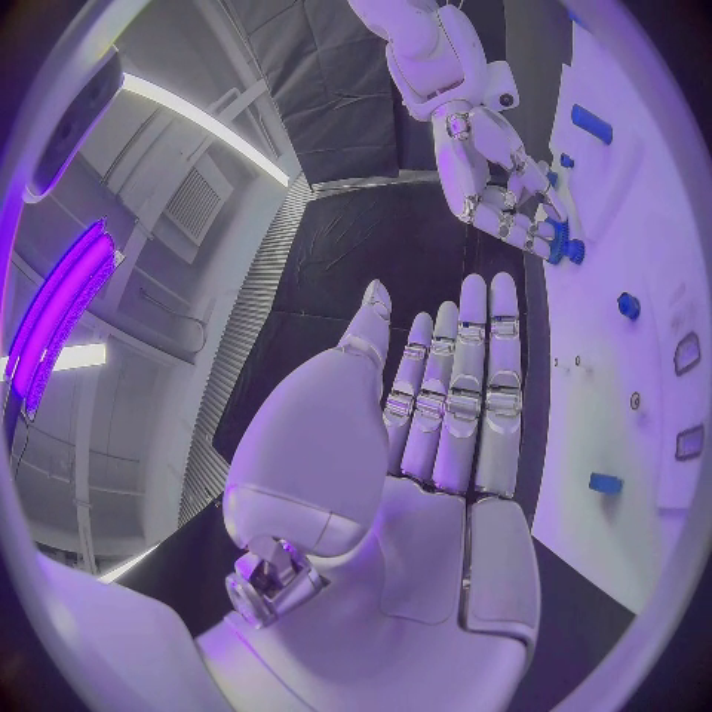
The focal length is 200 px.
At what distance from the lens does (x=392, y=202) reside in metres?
0.969

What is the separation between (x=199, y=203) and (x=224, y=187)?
0.968 ft

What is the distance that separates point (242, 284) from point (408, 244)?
123.6 cm

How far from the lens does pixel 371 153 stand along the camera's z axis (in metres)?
0.939

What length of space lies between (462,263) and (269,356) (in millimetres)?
1002

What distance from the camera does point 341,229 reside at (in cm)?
105.4

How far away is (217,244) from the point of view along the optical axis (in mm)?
1513

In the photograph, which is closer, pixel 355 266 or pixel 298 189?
pixel 355 266

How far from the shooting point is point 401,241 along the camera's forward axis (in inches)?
34.62

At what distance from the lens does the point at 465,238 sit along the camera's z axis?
2.481 feet

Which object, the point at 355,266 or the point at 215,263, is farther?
the point at 215,263

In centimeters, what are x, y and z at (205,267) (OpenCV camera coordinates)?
(-144.1, -68.0, 146.9)

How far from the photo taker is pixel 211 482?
0.957 meters

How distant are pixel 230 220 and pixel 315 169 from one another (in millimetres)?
1082

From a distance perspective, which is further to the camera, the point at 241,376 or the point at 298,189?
the point at 298,189

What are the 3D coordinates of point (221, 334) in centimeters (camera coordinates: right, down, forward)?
(-102.8, -14.4, 127.9)

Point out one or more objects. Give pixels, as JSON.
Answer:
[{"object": "board", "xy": [653, 447]}]

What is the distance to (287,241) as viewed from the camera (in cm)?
125.3
